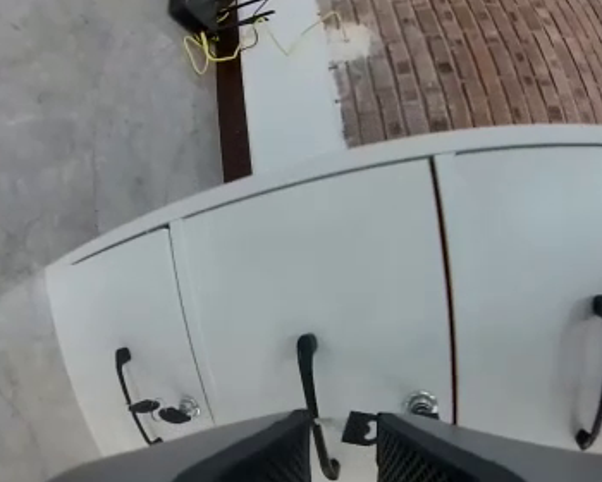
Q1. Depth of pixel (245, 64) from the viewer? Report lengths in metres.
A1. 0.768 metres

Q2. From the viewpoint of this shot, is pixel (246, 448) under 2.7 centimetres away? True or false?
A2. false

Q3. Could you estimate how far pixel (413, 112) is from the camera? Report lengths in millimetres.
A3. 613 millimetres

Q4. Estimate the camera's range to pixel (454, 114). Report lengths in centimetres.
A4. 58.1 centimetres

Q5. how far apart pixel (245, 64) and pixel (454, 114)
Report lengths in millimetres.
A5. 627 millimetres

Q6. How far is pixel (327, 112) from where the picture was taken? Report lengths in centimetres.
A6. 68.1 centimetres

